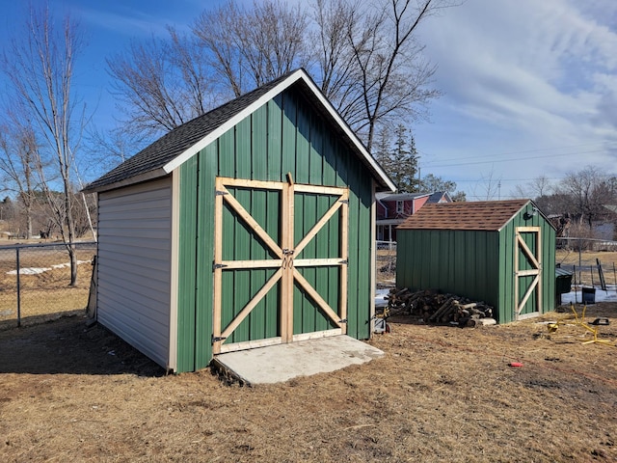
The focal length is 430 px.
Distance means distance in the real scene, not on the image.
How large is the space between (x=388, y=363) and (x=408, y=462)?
2.80 m

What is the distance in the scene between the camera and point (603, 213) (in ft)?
154

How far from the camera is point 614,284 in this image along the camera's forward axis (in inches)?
689

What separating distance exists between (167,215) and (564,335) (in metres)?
7.95

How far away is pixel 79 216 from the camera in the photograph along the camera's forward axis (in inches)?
825

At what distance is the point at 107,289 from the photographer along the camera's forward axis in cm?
814

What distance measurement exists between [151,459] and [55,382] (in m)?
2.68

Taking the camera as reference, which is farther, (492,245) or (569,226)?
(569,226)

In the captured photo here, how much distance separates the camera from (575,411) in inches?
183

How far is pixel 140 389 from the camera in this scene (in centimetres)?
511

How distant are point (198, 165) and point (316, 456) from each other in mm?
3861

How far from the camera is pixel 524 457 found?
3607 mm

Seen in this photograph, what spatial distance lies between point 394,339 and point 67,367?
5.41 m

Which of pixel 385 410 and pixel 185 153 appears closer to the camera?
pixel 385 410

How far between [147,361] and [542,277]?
9.74m

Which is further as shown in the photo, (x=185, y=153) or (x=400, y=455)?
(x=185, y=153)

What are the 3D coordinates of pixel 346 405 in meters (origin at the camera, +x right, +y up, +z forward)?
(0.42, -1.90, 4.67)

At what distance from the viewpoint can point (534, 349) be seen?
7.43 metres

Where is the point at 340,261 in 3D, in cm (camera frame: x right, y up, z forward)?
(55, -51, 724)

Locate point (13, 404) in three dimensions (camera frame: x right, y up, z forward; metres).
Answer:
(-3.19, -1.87, 4.63)

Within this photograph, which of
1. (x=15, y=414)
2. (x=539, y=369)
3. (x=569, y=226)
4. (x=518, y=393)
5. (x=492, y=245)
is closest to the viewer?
(x=15, y=414)

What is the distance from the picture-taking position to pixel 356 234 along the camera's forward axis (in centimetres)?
750

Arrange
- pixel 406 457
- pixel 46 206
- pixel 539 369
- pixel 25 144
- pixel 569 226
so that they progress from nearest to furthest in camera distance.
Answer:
pixel 406 457, pixel 539 369, pixel 25 144, pixel 46 206, pixel 569 226
